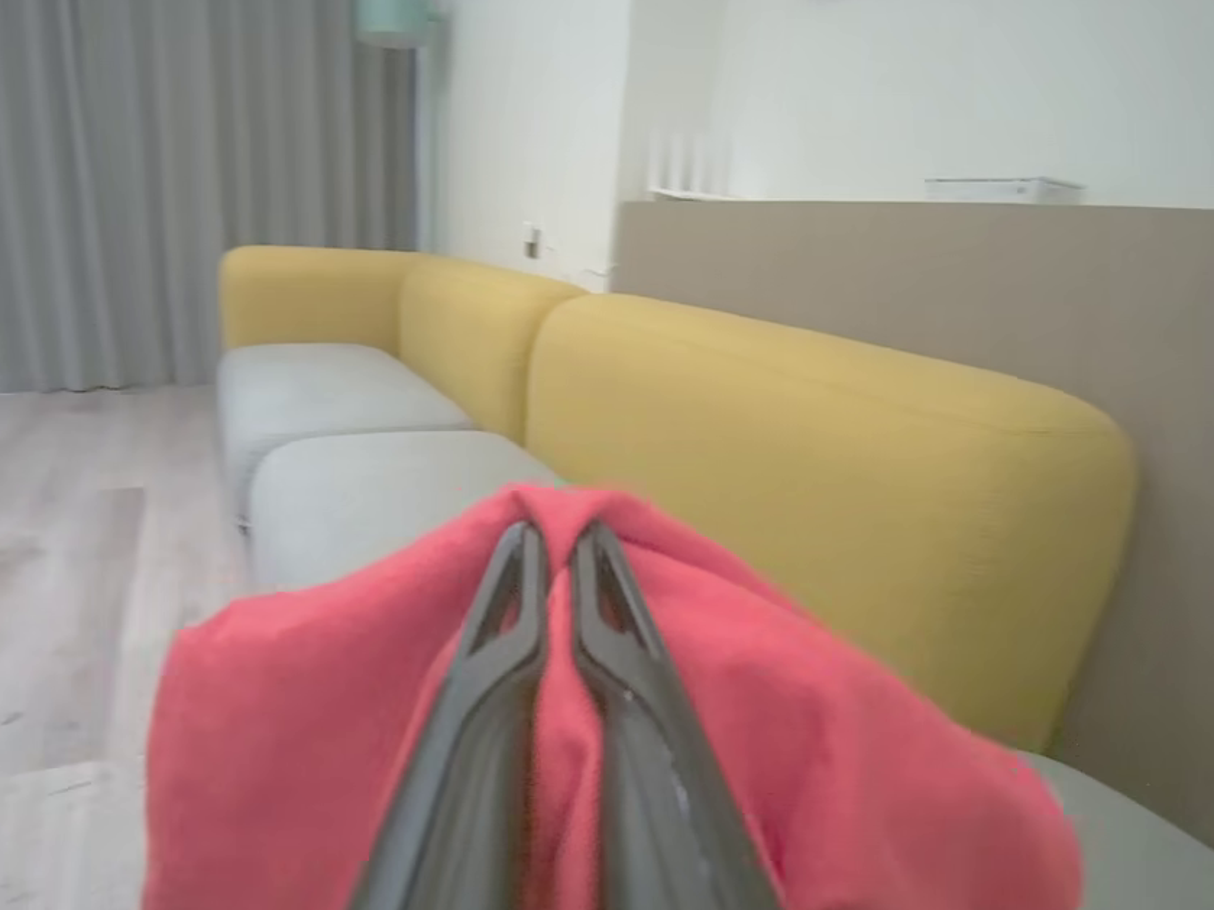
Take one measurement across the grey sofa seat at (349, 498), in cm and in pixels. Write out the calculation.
Physical span: about 55.3 cm
Edge pixels: (253, 530), (513, 444)
Span in pixels = sqrt((513 - 253)^2 + (530 - 444)^2) = 274 px
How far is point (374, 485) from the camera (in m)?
1.22
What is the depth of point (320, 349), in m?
2.38
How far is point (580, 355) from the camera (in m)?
1.44
